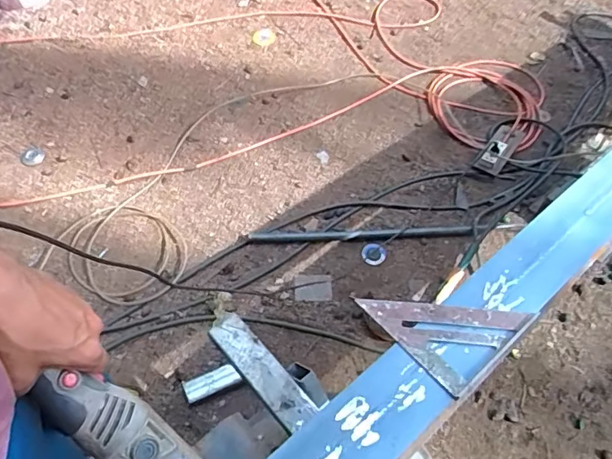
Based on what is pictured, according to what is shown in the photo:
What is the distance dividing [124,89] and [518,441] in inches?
67.71

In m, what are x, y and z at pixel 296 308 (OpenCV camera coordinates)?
(-0.027, 0.226, 1.456)

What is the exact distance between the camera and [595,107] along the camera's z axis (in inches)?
78.25

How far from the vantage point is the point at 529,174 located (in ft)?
5.693

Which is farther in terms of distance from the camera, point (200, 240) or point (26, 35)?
point (26, 35)

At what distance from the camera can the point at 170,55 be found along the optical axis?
80.30 inches

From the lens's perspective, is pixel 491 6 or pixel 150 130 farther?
pixel 491 6

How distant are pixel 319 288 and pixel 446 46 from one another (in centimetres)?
127.4

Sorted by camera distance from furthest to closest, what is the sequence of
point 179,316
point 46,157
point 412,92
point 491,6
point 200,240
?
point 491,6 → point 412,92 → point 46,157 → point 200,240 → point 179,316

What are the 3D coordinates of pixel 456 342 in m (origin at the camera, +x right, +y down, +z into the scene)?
(0.198, 0.149, 0.670)

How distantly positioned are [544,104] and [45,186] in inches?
72.49

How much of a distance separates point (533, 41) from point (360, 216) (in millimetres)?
1247

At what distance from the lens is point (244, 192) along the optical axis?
65.98 inches

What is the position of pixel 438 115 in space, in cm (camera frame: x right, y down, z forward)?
(49.7, -42.7, 190.5)

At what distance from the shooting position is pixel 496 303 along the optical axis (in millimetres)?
712

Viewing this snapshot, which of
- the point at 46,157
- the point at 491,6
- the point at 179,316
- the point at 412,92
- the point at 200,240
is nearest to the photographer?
the point at 179,316

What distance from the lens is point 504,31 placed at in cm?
221.0

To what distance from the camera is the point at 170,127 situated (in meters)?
1.812

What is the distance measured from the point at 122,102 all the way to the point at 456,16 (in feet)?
4.845

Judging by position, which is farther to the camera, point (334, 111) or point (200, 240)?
point (334, 111)

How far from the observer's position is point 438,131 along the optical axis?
1.872 metres

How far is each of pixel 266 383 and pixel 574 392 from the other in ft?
3.149

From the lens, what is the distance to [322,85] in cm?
197.3
